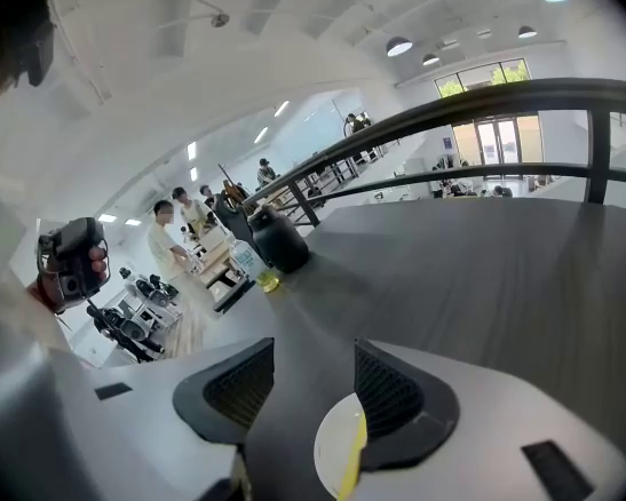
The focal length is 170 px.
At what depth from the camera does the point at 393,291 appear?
30.4cm

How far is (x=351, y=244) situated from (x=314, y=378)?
0.362 m

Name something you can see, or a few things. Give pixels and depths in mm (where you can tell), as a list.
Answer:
- corn cob (351,464)
- bottle (250,263): 481 mm
- plate (332,445)

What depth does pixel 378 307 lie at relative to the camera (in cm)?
29.5

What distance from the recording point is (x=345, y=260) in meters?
0.461

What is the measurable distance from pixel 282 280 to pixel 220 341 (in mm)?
280

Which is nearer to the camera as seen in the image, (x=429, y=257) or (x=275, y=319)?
(x=429, y=257)

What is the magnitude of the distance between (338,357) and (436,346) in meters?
0.154

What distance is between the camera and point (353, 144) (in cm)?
59.5

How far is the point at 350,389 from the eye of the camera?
0.207 meters

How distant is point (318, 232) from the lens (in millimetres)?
692

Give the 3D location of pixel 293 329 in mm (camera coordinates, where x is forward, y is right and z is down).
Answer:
(360, -43, 176)

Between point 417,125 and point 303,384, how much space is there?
2.283ft

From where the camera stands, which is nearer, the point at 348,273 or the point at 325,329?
the point at 325,329

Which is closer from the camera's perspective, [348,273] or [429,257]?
[429,257]

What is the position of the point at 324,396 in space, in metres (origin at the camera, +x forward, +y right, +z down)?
(0.215, 0.018, 0.223)

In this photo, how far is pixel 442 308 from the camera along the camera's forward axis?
0.735 ft

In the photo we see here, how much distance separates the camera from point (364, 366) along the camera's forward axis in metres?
0.075
